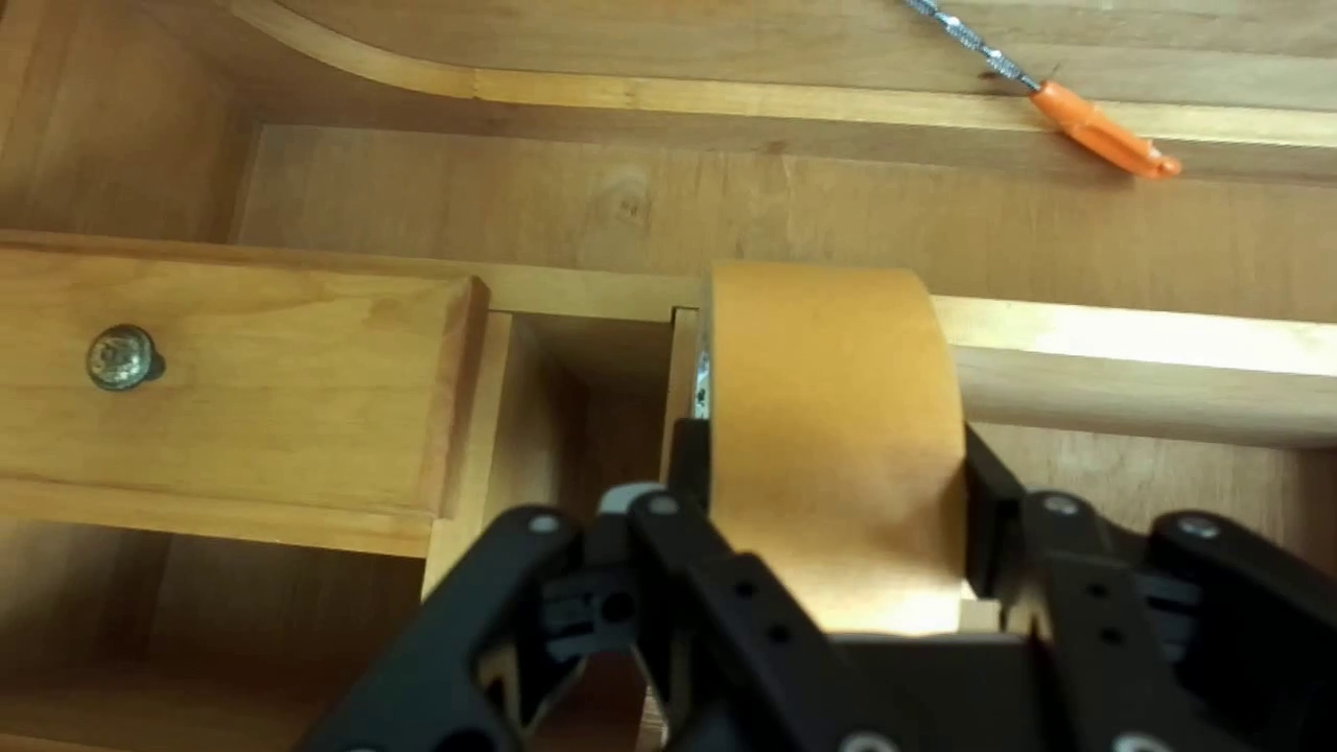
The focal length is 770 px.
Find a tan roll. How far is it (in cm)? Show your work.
Pixel: (838, 442)
Endpoints: (712, 448), (963, 448)
Apparent span = 963 − 712 = 251 px
Actual span ≈ 4.9 cm
Depth = focal length × actual span ÷ apparent span = 770 × 4.9 ÷ 251 = 15.0 cm
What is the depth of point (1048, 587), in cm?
9.6
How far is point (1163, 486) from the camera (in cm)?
38.2
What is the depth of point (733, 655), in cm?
8.5
